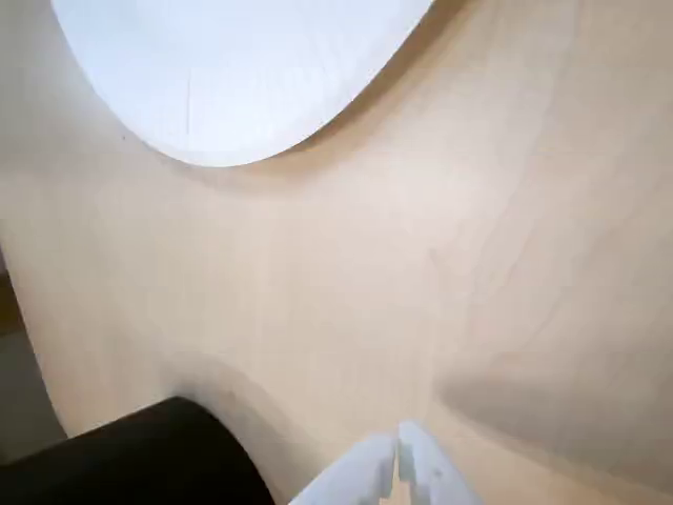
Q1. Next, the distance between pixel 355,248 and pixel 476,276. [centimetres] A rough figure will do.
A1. 3 cm

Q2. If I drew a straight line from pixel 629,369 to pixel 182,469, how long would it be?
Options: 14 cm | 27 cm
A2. 14 cm

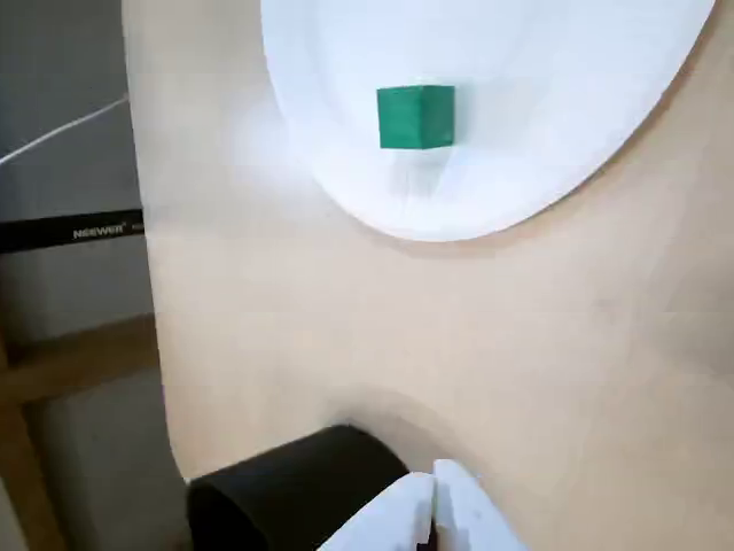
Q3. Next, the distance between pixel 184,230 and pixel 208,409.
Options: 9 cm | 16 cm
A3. 16 cm

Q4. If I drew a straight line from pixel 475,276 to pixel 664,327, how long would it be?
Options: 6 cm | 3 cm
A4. 6 cm

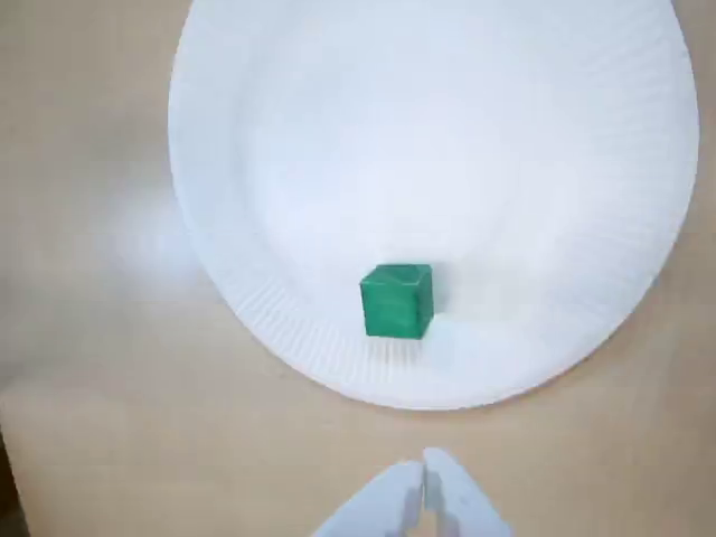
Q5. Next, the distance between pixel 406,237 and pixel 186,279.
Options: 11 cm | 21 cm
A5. 11 cm

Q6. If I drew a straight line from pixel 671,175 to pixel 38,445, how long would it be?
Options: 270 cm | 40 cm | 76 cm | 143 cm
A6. 40 cm

